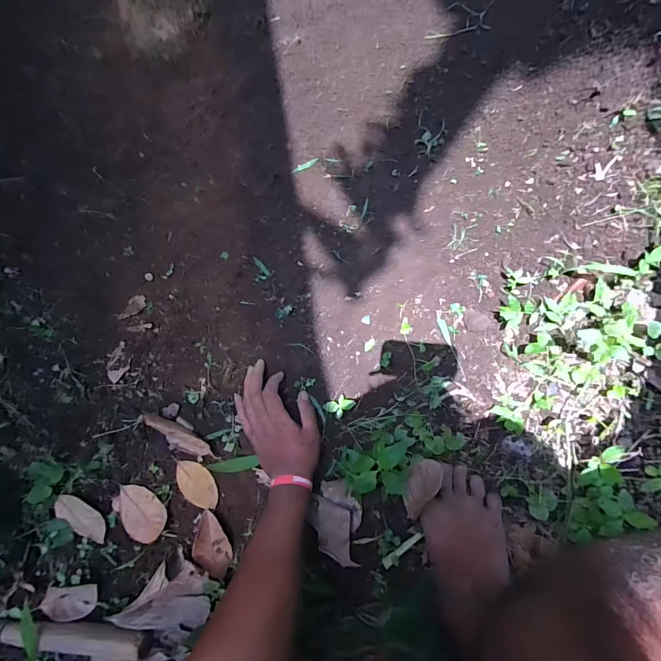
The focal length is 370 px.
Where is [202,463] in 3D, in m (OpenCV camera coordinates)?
(-0.197, 0.206, 0.575)

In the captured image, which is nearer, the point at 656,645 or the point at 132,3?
the point at 656,645

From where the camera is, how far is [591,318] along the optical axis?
481 mm

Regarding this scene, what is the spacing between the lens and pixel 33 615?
0.579 m

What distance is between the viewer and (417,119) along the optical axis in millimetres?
552

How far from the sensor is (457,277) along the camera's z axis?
0.535 m

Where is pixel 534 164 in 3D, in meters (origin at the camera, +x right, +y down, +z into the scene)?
(0.279, -0.227, 0.511)

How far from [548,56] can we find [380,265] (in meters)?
0.353

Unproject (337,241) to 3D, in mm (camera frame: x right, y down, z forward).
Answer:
(10, -138, 579)

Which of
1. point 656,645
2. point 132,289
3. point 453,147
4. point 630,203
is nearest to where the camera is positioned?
point 656,645

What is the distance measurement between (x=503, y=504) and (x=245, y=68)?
781 millimetres

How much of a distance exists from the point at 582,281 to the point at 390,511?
1.340ft

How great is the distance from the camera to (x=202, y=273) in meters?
0.600

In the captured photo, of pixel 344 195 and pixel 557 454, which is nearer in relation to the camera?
pixel 557 454

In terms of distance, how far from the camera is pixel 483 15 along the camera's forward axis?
52.7 centimetres

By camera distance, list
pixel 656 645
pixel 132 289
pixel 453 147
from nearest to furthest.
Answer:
pixel 656 645, pixel 453 147, pixel 132 289

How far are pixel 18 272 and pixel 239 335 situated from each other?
0.364 meters

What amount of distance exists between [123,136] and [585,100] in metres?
0.692

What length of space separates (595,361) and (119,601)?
760 mm

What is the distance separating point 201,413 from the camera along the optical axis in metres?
0.582

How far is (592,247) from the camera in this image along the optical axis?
48.5 cm

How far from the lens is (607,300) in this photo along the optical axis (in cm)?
45.6

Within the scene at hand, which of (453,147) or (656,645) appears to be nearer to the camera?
(656,645)
